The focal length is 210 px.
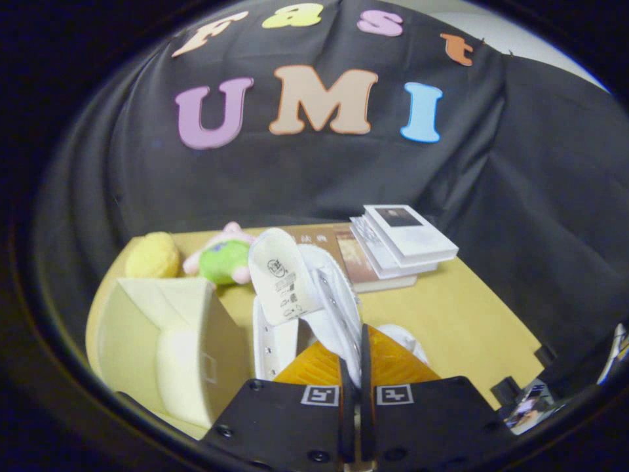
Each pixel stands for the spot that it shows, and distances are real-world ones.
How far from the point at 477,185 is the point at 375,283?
2.965 feet

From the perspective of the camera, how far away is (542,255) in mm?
498

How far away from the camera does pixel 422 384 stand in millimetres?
55

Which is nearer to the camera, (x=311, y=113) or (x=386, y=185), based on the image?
(x=311, y=113)

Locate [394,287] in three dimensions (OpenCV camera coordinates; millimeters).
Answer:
(192, 144, 482)

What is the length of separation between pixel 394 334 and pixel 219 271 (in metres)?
0.373

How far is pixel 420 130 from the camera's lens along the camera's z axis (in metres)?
0.710

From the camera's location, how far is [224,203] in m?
0.809

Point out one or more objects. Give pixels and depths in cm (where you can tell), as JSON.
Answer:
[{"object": "white shoe", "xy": [318, 298]}, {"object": "table", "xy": [458, 321], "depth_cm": 36.3}, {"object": "box", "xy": [164, 341]}, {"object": "yellow ball", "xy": [152, 255]}]

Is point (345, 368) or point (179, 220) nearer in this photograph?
point (345, 368)

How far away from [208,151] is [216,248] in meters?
0.501

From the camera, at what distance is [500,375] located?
20.7cm

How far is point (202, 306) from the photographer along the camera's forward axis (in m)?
0.227

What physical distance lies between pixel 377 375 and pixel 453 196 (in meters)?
1.072

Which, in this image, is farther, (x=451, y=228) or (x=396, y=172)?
(x=451, y=228)

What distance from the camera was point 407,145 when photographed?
0.747 meters

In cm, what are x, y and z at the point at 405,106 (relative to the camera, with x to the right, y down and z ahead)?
(32.5, -60.2, 65.0)

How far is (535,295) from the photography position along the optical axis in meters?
0.508
